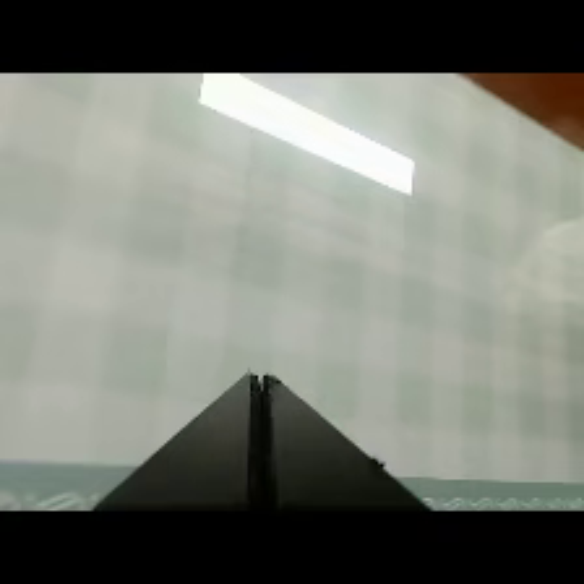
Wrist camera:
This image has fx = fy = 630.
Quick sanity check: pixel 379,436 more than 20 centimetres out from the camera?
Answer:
Yep.
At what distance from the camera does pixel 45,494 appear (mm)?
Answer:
Around 321 millimetres.
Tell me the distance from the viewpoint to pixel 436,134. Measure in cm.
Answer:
Around 53.7 centimetres.
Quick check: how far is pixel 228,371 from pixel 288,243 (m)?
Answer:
Around 0.100 metres.
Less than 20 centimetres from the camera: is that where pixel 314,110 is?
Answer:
Nope.
